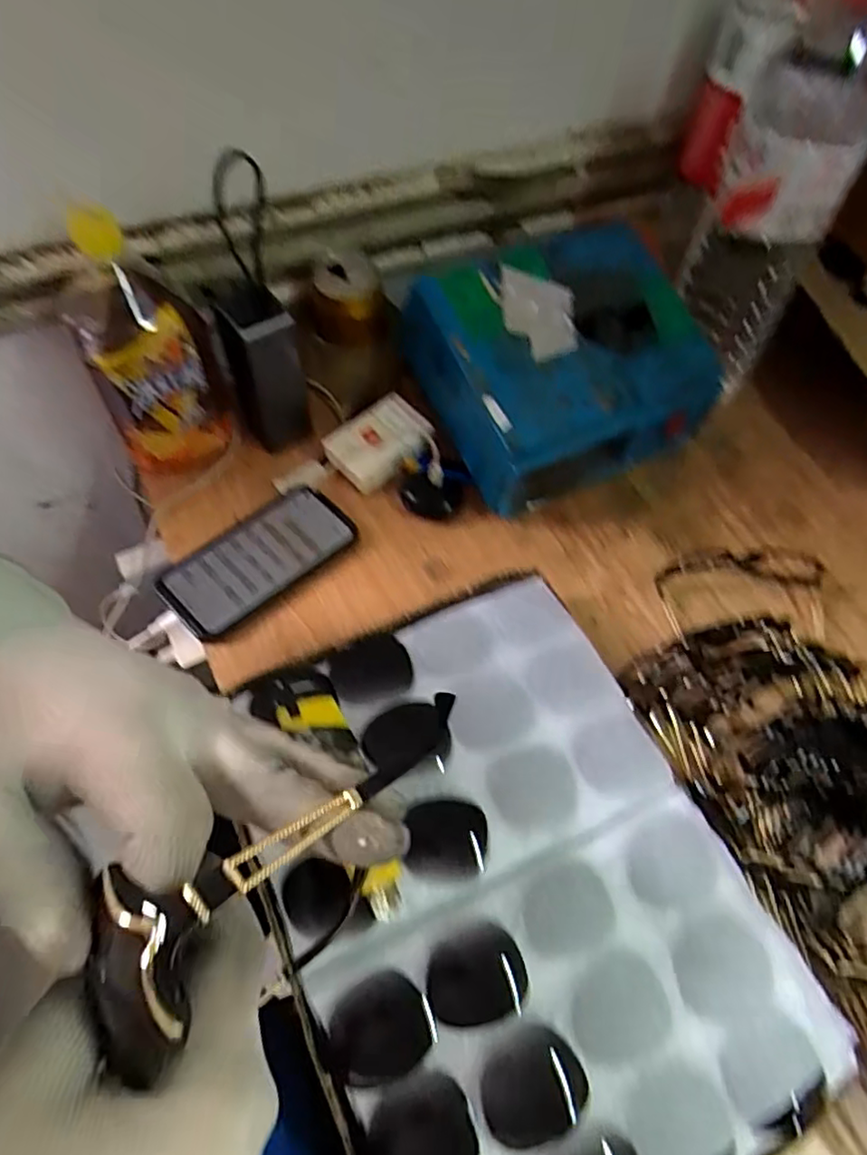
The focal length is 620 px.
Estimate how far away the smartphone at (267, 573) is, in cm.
53.5
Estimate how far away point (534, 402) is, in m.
0.514
